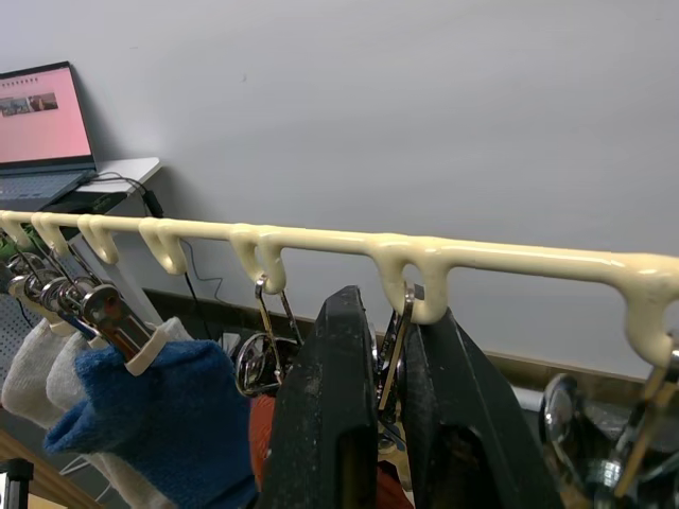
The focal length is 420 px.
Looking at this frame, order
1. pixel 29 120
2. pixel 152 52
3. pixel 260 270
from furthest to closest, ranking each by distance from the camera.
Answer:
pixel 29 120, pixel 152 52, pixel 260 270

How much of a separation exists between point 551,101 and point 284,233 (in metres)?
0.612

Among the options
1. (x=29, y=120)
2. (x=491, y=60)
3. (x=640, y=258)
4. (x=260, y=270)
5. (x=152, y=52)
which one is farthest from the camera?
(x=29, y=120)

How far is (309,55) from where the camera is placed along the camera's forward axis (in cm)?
66.4

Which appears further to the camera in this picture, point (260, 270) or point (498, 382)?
point (260, 270)

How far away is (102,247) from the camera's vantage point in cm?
12.1

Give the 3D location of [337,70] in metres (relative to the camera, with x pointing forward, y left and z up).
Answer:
(0.662, 0.001, 0.294)

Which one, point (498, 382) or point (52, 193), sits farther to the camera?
point (52, 193)

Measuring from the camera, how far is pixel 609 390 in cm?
89.0

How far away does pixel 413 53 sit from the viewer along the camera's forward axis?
601 millimetres

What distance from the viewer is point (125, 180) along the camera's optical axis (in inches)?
34.73

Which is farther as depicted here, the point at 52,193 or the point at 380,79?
the point at 52,193

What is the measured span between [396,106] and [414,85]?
4.6cm

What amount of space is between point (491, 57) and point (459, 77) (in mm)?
50

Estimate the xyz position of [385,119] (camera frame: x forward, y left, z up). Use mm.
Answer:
(683, -78, 221)

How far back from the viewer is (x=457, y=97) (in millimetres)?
616

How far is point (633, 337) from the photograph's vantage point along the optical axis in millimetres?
67

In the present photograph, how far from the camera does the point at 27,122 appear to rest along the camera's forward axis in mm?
968

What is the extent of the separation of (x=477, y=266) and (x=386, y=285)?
1.7cm

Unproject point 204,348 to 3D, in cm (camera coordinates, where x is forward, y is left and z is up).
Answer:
(17.2, 5.6, -4.0)

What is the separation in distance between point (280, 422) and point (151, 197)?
956 mm

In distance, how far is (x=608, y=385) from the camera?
88.2cm

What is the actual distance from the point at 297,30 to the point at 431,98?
0.237 meters
